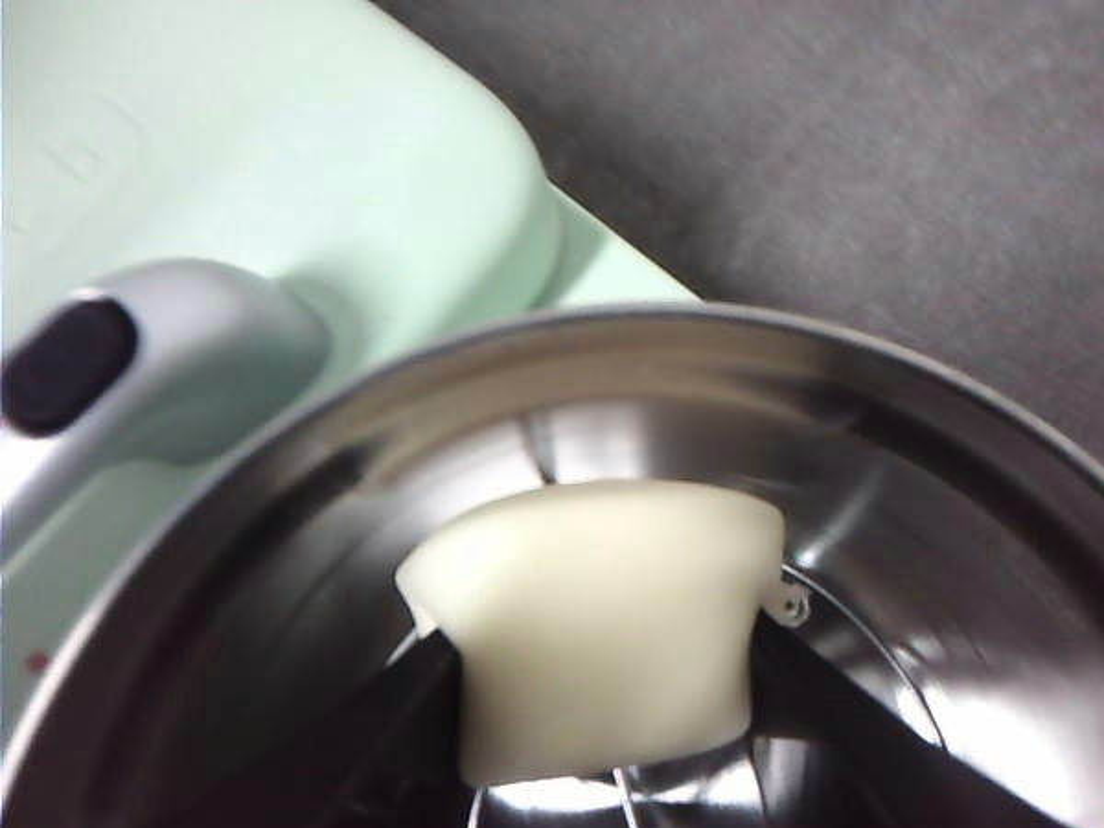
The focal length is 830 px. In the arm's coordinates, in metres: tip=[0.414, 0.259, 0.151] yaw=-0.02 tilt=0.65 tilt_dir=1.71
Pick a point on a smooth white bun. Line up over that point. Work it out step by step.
Smooth white bun: pixel (598, 628)
Going straight down, the gripper lands at: (610, 637)
Gap right in the picture ≈ 0.001 m
Gap up in the picture ≈ 0.000 m
Picture right, in the arm's axes = (cos(yaw), sin(yaw)) = (cos(-0.02), sin(-0.02)) = (1.000, -0.020)
Picture up, in the arm's axes = (-sin(yaw), cos(yaw)) = (0.020, 1.000)
Move = gap right * picture right + gap up * picture up = 0.001 * (1.000, -0.020) + 0.000 * (0.020, 1.000) = (0.001, 0.000) m
Target = tip + move = (0.414, 0.259) + (0.001, 0.000) = (0.415, 0.259) m
Length of the move = sqrt(0.001^2 + 0.000^2) = 0.001 m
Lined up before the move (within 0.02 m)? 0.001 < 0.02, so yes
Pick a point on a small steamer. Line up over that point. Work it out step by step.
Small steamer: pixel (957, 551)
Going straight down, the gripper lands at: (610, 637)
Gap right in the picture ≈ 0.047 m
Gap up in the picture ≈ 0.011 m
Picture right, in the arm's axes = (cos(yaw), sin(yaw)) = (cos(-0.02), sin(-0.02)) = (1.000, -0.020)
Picture up, in the arm's axes = (-sin(yaw), cos(yaw)) = (0.020, 1.000)
Move = gap right * picture right + gap up * picture up = 0.047 * (1.000, -0.020) + 0.011 * (0.020, 1.000) = (0.047, 0.010) m
Target = tip + move = (0.414, 0.259) + (0.047, 0.010) = (0.461, 0.269) m
Length of the move = sqrt(0.047^2 + 0.010^2) = 0.048 m
Lined up before the move (within 0.02 m)? 0.048 >= 0.02, so no
